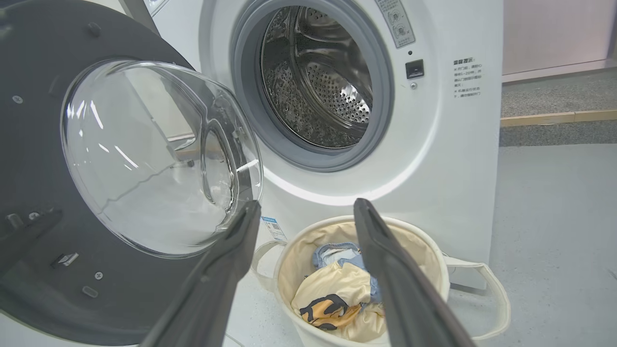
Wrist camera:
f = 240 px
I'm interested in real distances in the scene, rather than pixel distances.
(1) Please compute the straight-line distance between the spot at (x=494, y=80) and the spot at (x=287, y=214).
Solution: 54.9 cm
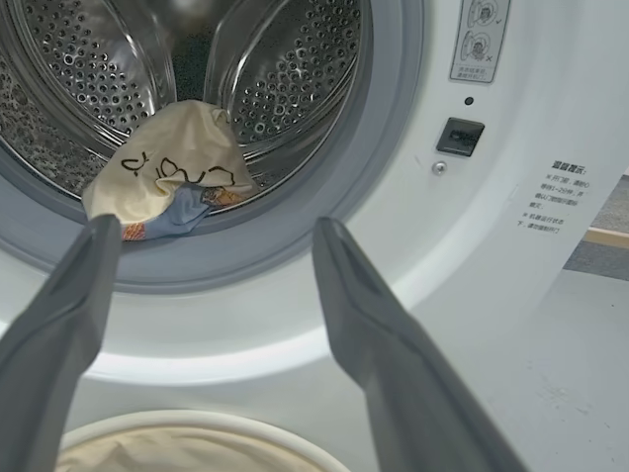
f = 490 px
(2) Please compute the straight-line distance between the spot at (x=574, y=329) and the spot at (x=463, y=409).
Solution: 110.8 cm
